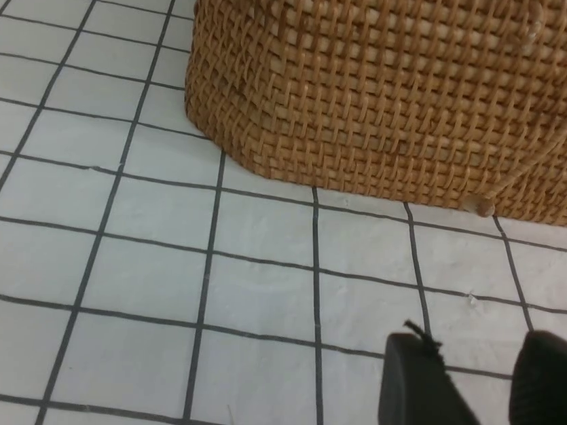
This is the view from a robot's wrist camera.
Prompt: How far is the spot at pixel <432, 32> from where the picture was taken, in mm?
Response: 248 mm.

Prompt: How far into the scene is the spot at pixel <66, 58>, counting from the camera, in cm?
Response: 32.9 cm.

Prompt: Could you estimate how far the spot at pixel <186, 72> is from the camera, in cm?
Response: 34.3 cm.

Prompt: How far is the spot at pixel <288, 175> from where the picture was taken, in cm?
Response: 29.6 cm.

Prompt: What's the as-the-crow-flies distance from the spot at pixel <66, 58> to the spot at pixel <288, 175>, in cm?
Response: 14.2 cm.

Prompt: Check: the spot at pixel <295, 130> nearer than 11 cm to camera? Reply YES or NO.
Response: NO.

